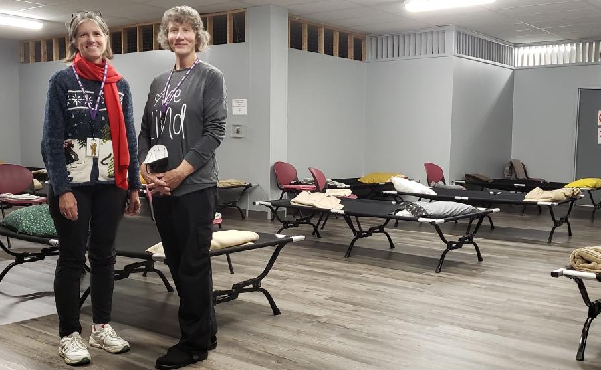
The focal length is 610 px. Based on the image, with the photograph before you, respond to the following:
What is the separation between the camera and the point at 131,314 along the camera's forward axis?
3.70 m

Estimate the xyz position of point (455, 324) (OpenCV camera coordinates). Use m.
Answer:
(0.91, 0.82, 3.60)

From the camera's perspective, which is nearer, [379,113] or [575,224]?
[575,224]

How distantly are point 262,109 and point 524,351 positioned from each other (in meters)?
5.69

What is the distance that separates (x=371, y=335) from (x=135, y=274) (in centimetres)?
219

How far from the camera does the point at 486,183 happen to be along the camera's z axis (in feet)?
31.3

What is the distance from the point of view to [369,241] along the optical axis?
6.50 meters

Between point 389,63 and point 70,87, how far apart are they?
7.80 meters

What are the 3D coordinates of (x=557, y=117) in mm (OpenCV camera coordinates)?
(4503, -1177, 10773)

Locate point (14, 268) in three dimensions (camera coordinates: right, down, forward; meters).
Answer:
(-2.31, 0.68, 4.97)

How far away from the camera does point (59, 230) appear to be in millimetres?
2758

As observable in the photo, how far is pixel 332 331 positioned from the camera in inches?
136

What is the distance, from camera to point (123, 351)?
3.02m

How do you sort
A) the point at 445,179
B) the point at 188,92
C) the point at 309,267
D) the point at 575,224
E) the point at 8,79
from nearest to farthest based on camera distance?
the point at 188,92, the point at 309,267, the point at 575,224, the point at 445,179, the point at 8,79

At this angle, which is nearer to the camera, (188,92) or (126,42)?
(188,92)

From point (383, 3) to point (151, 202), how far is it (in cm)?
572

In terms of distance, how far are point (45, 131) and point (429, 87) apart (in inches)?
302

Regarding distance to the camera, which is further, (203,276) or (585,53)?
(585,53)

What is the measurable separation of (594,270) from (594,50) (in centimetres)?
859

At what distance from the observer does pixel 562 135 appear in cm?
1072

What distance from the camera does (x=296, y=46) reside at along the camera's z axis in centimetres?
896

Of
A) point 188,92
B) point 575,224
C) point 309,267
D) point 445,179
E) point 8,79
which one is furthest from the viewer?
point 8,79

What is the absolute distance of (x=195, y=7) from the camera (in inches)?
323
